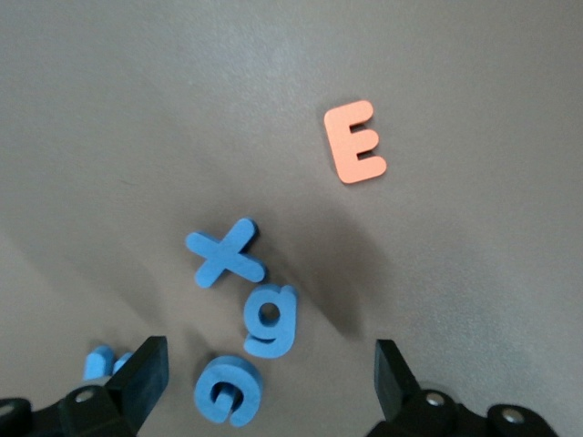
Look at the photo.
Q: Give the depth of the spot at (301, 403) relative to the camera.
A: 0.174 m
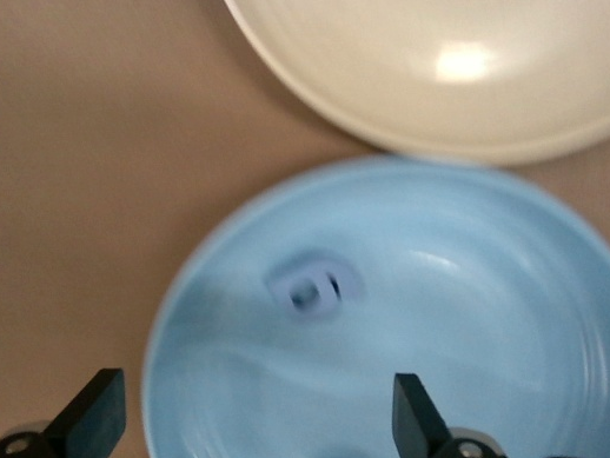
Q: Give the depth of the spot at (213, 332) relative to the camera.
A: 0.184 m
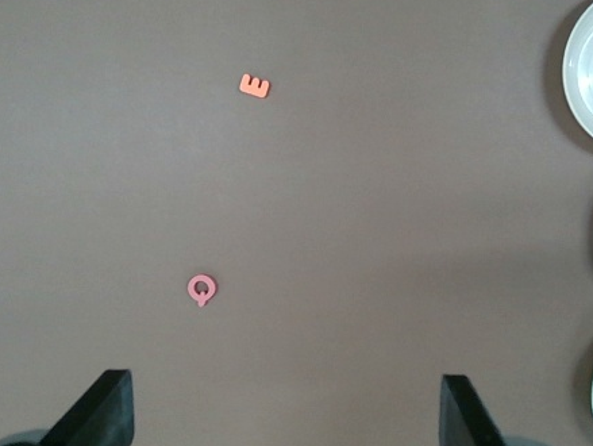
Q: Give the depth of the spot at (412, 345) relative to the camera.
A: 0.648 m
